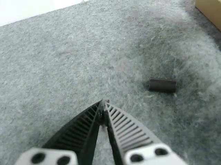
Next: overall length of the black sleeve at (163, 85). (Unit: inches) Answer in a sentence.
The span of the black sleeve at (163, 85) along its longest direction is 1.3 in.
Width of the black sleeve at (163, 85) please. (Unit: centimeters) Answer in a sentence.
The span of the black sleeve at (163, 85) from edge to edge is 1.9 cm.
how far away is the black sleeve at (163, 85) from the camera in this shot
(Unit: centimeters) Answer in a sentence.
Along the camera's viewing axis, the black sleeve at (163, 85) is 20.5 cm out.
